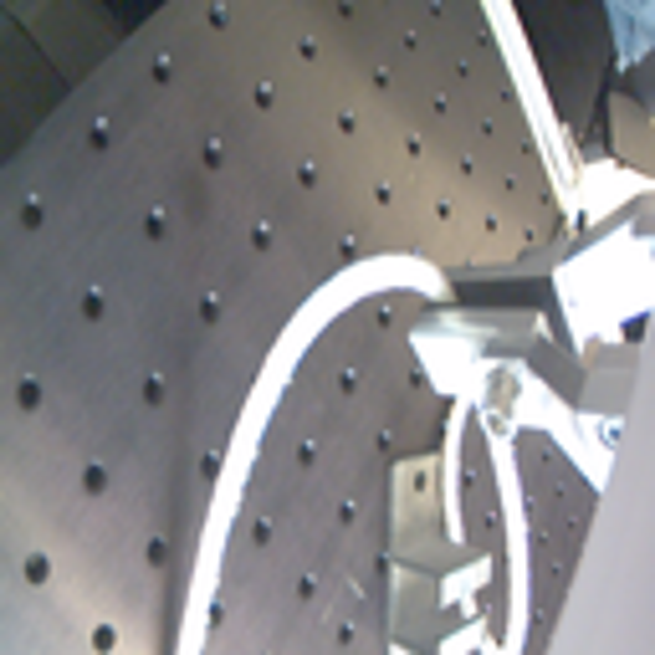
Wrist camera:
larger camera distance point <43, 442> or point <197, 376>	Point <197, 376>
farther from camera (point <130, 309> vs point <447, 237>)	Point <447, 237>
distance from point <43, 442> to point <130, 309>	1.4 inches
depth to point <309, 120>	7.0 inches
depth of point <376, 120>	7.8 inches
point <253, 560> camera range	6.4 inches
